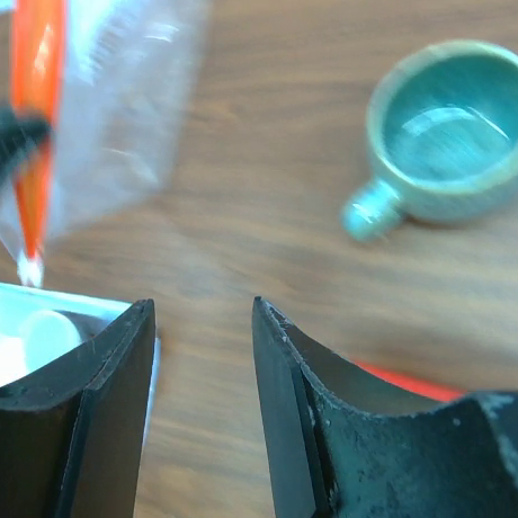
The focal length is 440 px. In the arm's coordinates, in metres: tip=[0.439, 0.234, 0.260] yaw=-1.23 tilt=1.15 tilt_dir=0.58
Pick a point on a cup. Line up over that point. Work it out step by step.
Cup: at (450, 130)
Where the gripper would land: (343, 333)
Gap right in the image ≈ 0.092 m
Gap up in the image ≈ 0.148 m
Image right, in the arm's axes = (cos(yaw), sin(yaw)) = (cos(-1.23), sin(-1.23)) = (0.334, -0.942)
Image up, in the arm's axes = (-sin(yaw), cos(yaw)) = (0.942, 0.334)
Move = gap right * image right + gap up * image up = 0.092 * (0.334, -0.942) + 0.148 * (0.942, 0.334) = (0.170, -0.037) m
New position = tip + move = (0.439, 0.234) + (0.170, -0.037) = (0.609, 0.197) m
Distance to move = sqrt(0.170^2 + (-0.037)^2) = 0.174 m
Lined up to begin with (within 0.02 m)? 0.174 >= 0.02, so no
